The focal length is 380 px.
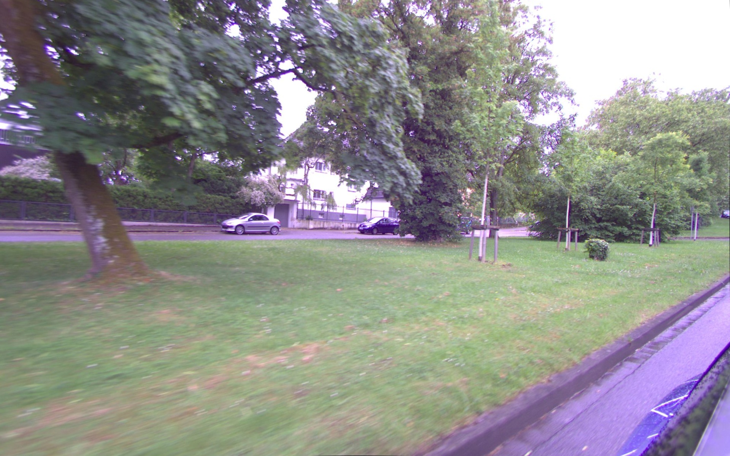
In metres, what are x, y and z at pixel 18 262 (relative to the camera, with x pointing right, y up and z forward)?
(-7.15, -0.77, 7.90)

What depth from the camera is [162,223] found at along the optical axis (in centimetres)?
2482

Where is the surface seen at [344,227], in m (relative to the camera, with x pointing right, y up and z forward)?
(-1.48, -0.34, 35.83)

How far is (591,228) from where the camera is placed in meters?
27.2

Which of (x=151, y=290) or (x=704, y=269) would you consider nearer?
(x=151, y=290)

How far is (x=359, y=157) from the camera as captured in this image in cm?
708

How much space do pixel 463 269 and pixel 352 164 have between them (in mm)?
4185

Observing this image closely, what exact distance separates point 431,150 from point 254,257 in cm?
1074

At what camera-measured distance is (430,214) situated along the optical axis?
58.8 feet

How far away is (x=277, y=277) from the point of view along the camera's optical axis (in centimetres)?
768

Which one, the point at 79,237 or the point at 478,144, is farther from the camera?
the point at 79,237

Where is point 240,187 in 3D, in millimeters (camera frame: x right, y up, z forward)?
(-9148, 2690, 28794)

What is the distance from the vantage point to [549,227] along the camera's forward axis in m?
29.7

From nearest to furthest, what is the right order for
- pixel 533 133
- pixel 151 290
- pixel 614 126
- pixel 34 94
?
1. pixel 34 94
2. pixel 151 290
3. pixel 533 133
4. pixel 614 126

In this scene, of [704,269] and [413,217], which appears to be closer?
[704,269]

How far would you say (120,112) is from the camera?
5.74 meters

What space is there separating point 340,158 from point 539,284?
4738 mm

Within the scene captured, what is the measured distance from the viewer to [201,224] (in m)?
26.6

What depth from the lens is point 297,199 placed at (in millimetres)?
39317

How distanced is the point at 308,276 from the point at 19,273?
5.23 metres

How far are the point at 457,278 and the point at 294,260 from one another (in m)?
4.34

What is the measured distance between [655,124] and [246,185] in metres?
40.7

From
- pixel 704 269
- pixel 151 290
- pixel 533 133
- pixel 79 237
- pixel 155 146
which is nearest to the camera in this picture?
pixel 151 290
